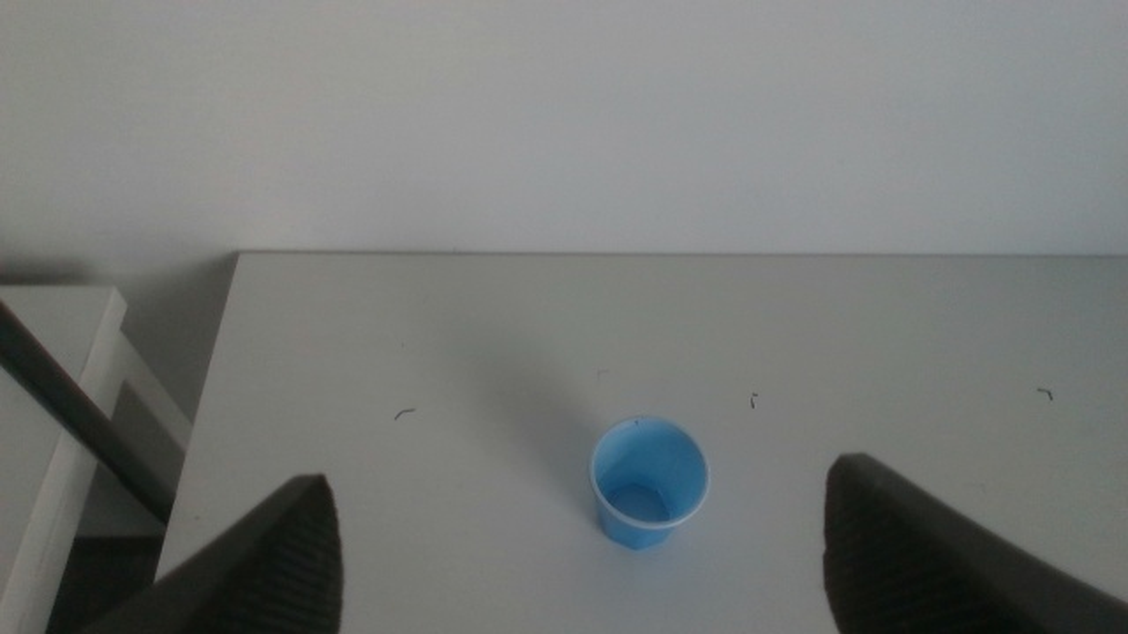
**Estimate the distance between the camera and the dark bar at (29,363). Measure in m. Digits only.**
0.386

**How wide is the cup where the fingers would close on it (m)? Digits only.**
0.076

